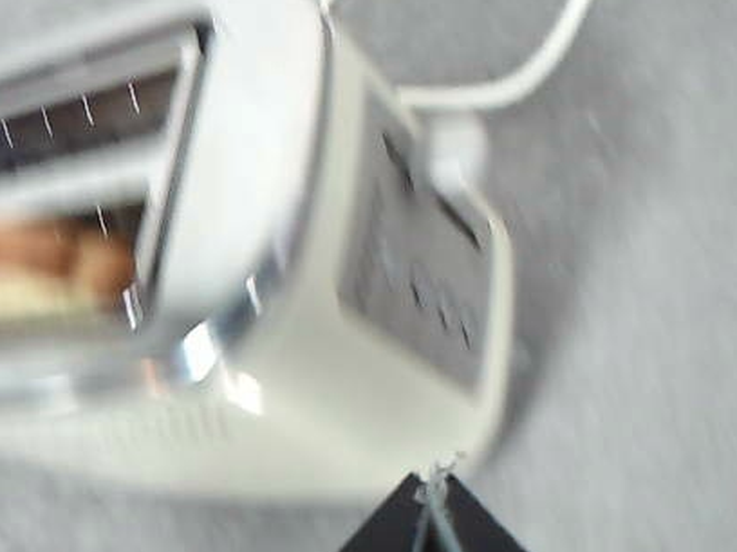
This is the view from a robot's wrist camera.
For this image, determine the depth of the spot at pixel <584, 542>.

It's about 13.1 inches away.

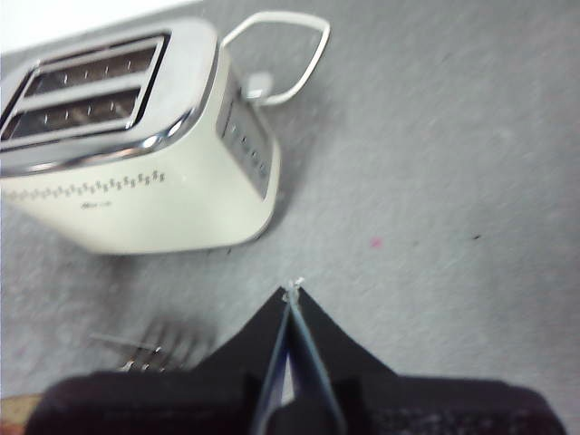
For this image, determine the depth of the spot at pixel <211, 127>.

It's about 12.5 inches away.

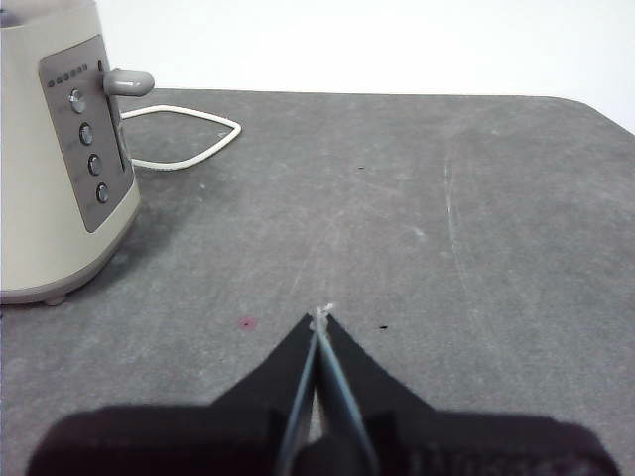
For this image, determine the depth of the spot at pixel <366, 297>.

It's about 12.5 inches away.

